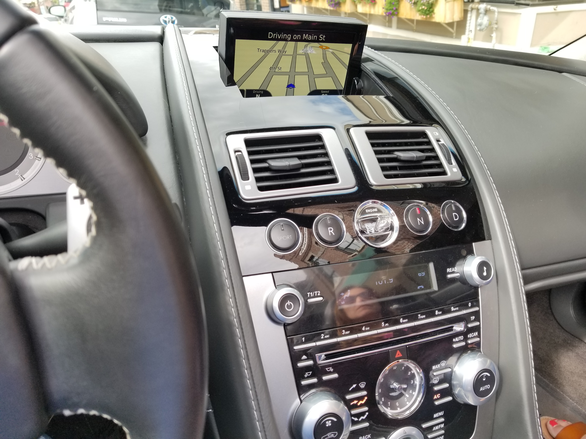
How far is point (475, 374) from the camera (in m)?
0.367
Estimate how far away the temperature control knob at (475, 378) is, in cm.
37.6
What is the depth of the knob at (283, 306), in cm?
33.0
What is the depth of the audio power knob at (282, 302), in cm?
33.0
